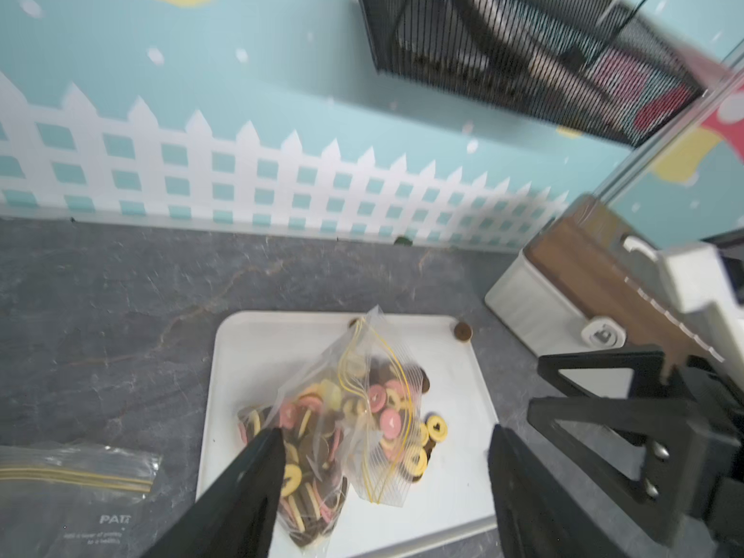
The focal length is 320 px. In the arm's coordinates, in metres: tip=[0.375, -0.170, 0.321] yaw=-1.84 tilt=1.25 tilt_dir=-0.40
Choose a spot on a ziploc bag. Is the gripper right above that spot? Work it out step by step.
Ziploc bag: pixel (49, 502)
Going straight down, the gripper lands at: (263, 544)
Offset right in the image ≈ -0.182 m
Offset up in the image ≈ 0.021 m
Image right, in the arm's axes = (cos(yaw), sin(yaw)) = (cos(-1.84), sin(-1.84)) = (-0.266, -0.964)
Image up, in the arm's axes = (-sin(yaw), cos(yaw)) = (0.964, -0.266)
Move = offset right * image right + offset up * image up = -0.182 * (-0.266, -0.964) + 0.021 * (0.964, -0.266) = (0.069, 0.170) m
New position = tip + move = (0.375, -0.170) + (0.069, 0.170) = (0.444, 0.000) m
Distance to move = sqrt(0.069^2 + 0.170^2) = 0.183 m
Lined up (within 0.02 m)? 0.183 >= 0.02, so no
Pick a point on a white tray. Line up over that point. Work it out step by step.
White tray: pixel (265, 342)
Going straight down, the gripper lands at: (263, 544)
Offset right in the image ≈ -0.044 m
Offset up in the image ≈ 0.191 m
Image right, in the arm's axes = (cos(yaw), sin(yaw)) = (cos(-1.84), sin(-1.84)) = (-0.266, -0.964)
Image up, in the arm's axes = (-sin(yaw), cos(yaw)) = (0.964, -0.266)
Move = offset right * image right + offset up * image up = -0.044 * (-0.266, -0.964) + 0.191 * (0.964, -0.266) = (0.196, -0.008) m
New position = tip + move = (0.375, -0.170) + (0.196, -0.008) = (0.571, -0.178) m
Distance to move = sqrt(0.196^2 + (-0.008)^2) = 0.196 m
Lined up before moving (within 0.02 m)? 0.196 >= 0.02, so no
